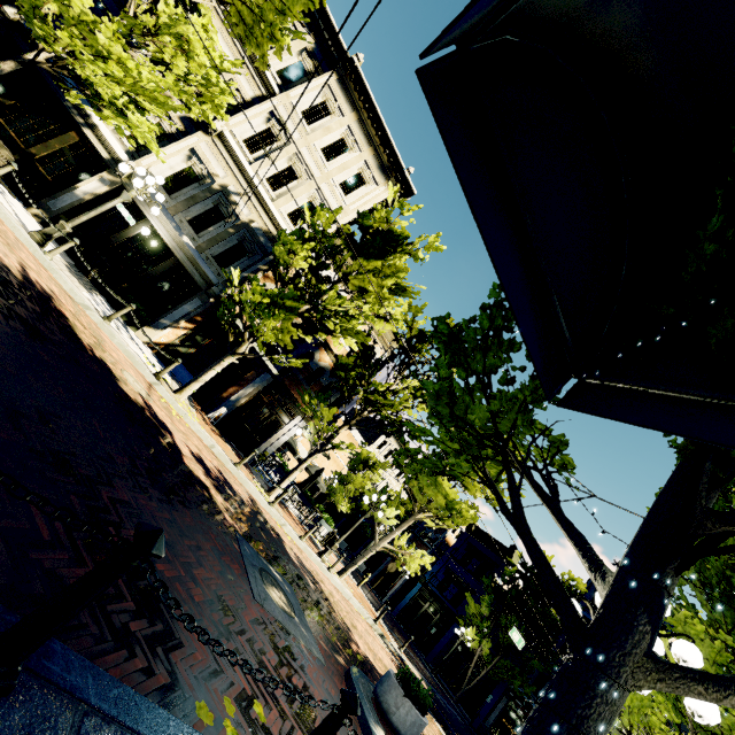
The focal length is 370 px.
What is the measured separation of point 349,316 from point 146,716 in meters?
10.9

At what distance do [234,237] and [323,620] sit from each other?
14054 mm

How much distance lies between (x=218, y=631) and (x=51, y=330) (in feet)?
18.2

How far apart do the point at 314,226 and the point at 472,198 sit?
11.1 m

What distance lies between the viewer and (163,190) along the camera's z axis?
551 inches

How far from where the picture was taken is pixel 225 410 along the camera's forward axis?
1587cm

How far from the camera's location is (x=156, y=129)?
1017cm

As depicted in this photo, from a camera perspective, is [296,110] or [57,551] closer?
[57,551]

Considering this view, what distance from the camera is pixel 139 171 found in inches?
409

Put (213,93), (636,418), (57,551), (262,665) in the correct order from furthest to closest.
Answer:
(213,93) > (262,665) > (57,551) > (636,418)

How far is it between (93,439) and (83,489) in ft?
4.12

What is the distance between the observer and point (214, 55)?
9.98 metres

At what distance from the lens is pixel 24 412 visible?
144 inches

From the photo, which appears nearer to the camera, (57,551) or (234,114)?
(57,551)

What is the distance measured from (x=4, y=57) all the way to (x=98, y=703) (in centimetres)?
1850

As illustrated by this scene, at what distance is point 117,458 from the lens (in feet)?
15.9

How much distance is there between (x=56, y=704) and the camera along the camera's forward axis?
1.78m

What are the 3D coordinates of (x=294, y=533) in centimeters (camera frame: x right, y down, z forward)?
(-269, 613, 1357)

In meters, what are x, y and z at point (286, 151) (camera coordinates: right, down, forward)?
(-3.47, -9.29, 15.77)

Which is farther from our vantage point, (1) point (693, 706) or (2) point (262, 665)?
(2) point (262, 665)

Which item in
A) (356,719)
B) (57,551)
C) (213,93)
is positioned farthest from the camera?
(213,93)

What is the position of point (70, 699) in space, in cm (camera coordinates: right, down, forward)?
(-150, 168, 185)

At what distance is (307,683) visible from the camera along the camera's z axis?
5.09m
